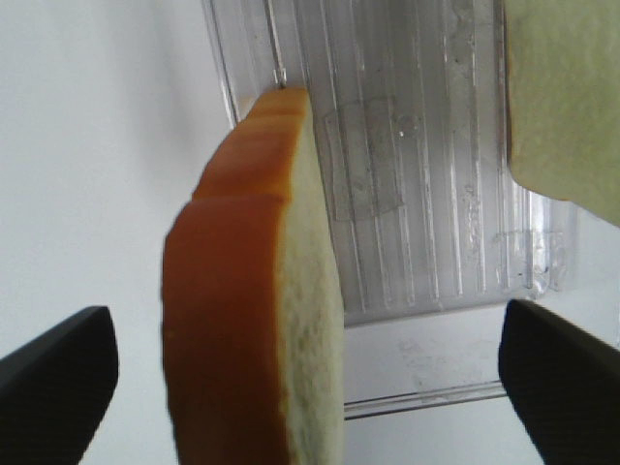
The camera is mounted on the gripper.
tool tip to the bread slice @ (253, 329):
45 millimeters
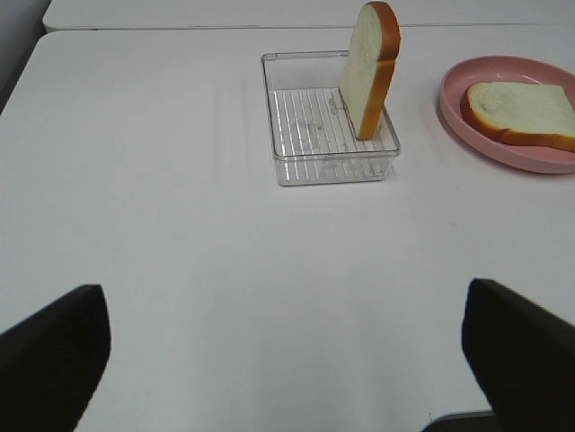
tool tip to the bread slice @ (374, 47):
400 millimeters
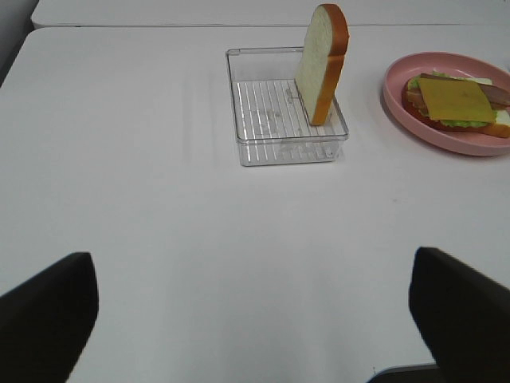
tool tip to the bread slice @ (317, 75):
415 millimeters
